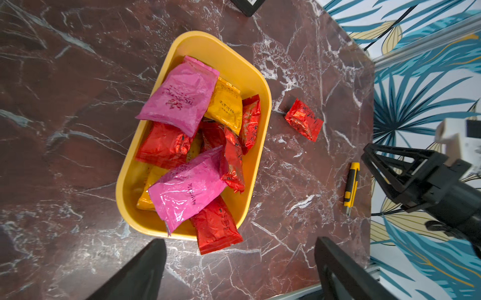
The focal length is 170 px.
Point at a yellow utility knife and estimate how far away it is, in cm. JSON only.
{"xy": [351, 184], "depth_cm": 50.0}
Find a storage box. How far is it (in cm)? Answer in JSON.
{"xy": [208, 38], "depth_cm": 22.6}
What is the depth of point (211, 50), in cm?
24.2
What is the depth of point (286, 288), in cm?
36.5
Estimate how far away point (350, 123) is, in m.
0.543
